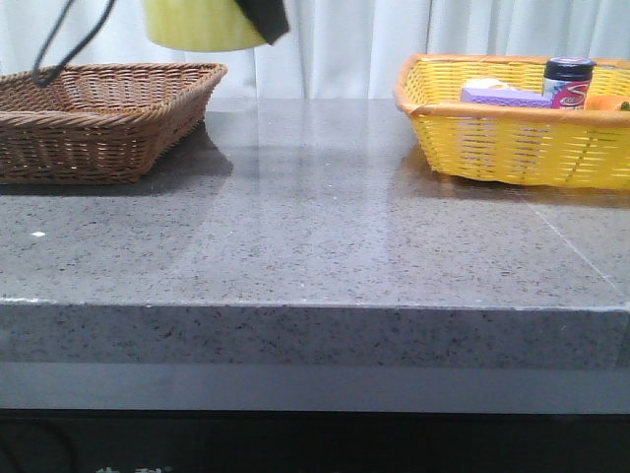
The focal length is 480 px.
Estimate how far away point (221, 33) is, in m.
0.36
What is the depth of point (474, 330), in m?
0.25
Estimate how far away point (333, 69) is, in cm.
81.6
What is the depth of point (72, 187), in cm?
41.1
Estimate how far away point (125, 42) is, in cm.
81.7
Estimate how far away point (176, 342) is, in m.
0.26
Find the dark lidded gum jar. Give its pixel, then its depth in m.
(566, 82), 0.523 m
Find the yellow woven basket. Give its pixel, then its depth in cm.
(545, 147), 35.3 cm
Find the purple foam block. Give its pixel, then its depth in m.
(480, 97), 0.387 m
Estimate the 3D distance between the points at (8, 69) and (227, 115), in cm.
38.3
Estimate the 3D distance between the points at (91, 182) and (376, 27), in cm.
57.0
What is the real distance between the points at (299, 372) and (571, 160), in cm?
24.7
